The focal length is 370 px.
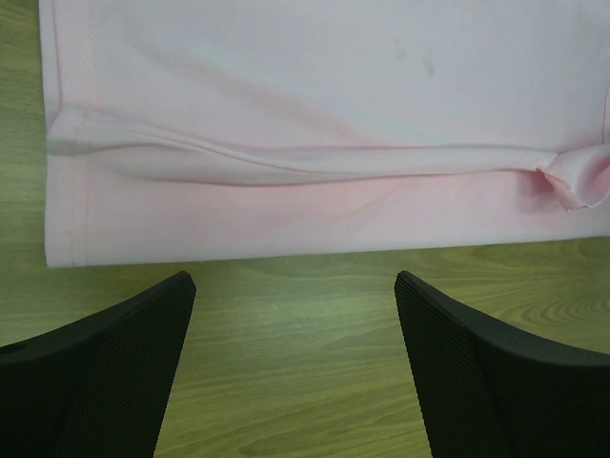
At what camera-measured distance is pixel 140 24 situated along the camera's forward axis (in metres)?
0.218

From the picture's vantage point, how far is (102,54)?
211mm

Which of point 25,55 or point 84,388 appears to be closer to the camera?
point 84,388

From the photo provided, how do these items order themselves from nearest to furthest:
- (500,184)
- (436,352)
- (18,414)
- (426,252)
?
(18,414) < (436,352) < (426,252) < (500,184)

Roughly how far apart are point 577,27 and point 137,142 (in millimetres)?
440

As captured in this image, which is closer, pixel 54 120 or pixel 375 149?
pixel 54 120

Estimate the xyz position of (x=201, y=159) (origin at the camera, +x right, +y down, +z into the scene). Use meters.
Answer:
(-0.068, -0.048, 0.238)

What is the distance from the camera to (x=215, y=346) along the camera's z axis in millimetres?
252

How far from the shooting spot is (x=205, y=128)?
237 mm

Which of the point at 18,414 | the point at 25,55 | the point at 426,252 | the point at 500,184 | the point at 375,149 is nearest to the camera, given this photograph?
the point at 18,414

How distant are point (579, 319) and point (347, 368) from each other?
308 millimetres

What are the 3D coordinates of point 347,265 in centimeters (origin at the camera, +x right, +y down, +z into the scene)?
(3.1, 2.4, 29.0)

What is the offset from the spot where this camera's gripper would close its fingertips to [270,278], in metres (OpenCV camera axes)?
(-0.021, 0.015, 0.115)

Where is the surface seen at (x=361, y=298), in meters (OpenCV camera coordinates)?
(0.043, 0.051, 0.298)

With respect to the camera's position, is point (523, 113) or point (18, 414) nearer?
point (18, 414)

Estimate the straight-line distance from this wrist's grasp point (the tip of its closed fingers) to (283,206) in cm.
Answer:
12.0

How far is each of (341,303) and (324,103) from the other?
0.151 metres

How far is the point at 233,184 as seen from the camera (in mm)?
247

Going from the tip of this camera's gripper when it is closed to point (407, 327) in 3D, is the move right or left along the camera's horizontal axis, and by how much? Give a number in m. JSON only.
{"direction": "right", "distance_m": 0.042}

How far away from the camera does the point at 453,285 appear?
337 mm

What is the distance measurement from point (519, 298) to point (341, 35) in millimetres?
303

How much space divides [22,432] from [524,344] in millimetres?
95

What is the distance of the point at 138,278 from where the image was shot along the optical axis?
22.8 cm

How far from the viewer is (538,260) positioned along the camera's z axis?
384 millimetres

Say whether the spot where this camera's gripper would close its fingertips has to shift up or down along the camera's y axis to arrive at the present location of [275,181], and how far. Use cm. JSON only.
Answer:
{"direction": "up", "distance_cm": 5.3}

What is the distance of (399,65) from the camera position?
0.295 meters

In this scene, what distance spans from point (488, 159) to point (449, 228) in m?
0.077
